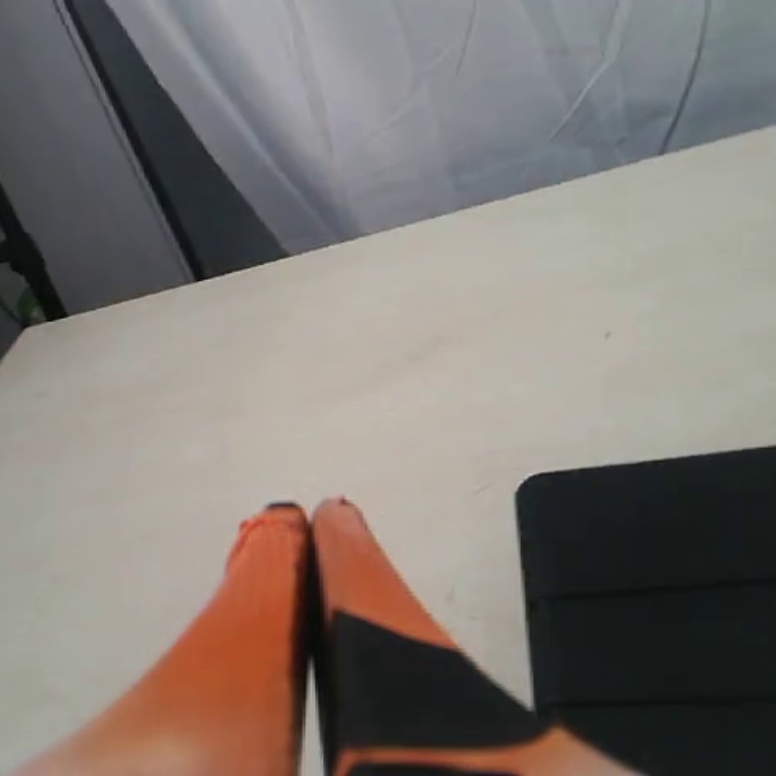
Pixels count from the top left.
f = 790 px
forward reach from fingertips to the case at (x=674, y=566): 15 centimetres
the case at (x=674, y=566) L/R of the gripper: right
